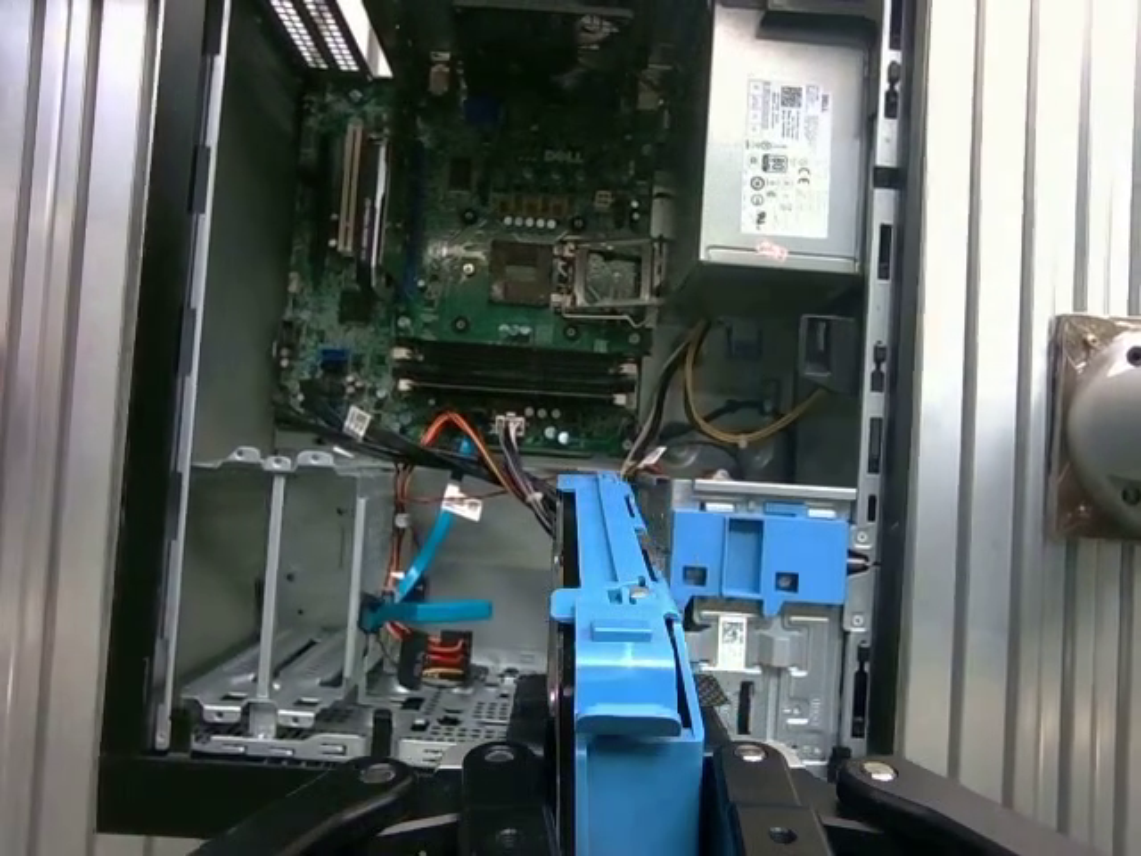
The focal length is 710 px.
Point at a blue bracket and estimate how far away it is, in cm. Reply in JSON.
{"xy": [778, 557], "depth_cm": 32.3}
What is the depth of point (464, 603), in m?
0.334
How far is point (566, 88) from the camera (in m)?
0.428
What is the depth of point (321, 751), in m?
0.320
